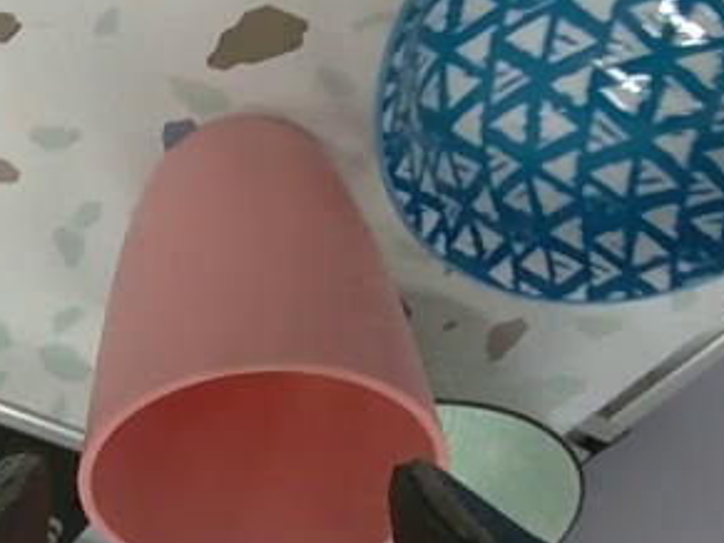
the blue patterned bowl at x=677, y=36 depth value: 10.1 in.
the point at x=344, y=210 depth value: 9.7 in.
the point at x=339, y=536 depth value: 9.2 in.
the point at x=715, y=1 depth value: 9.8 in.
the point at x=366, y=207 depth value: 11.7 in.
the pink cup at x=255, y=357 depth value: 7.2 in.
